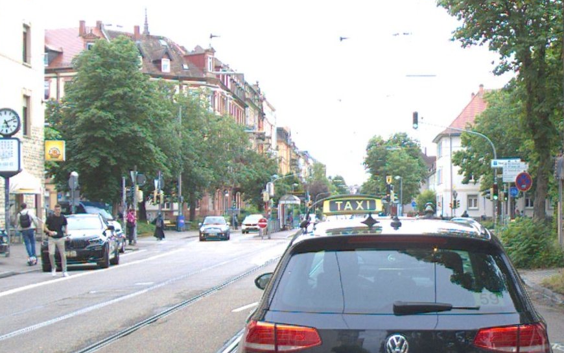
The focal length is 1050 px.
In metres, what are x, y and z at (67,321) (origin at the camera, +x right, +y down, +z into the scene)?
(-3.11, 2.02, 15.66)

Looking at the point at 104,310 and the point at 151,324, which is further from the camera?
the point at 104,310

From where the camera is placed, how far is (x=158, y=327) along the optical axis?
47.8 ft

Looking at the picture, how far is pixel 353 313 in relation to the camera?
4.99m

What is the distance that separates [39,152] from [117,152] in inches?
696

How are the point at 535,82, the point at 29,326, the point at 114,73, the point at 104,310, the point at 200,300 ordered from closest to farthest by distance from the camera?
the point at 29,326
the point at 104,310
the point at 200,300
the point at 535,82
the point at 114,73

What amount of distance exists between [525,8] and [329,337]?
25388 millimetres

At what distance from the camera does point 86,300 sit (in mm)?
19623

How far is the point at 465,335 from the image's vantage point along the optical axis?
16.2 feet

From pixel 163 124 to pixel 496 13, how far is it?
49050 mm

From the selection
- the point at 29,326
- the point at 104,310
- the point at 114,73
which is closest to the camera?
the point at 29,326

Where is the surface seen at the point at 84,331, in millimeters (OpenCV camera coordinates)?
(-2604, 1970, 14230)

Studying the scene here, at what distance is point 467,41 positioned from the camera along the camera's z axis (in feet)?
114

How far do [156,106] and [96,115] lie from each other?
5755 millimetres

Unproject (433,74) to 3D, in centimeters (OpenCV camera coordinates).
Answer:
(814, -526, 5604)

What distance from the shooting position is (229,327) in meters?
14.5

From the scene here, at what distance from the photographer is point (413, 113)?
2069 inches

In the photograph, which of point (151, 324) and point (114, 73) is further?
point (114, 73)

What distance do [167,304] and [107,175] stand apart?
202ft

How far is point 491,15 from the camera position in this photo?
29.7 m

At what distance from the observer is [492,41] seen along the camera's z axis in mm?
35247

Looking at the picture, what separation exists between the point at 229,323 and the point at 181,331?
118 cm
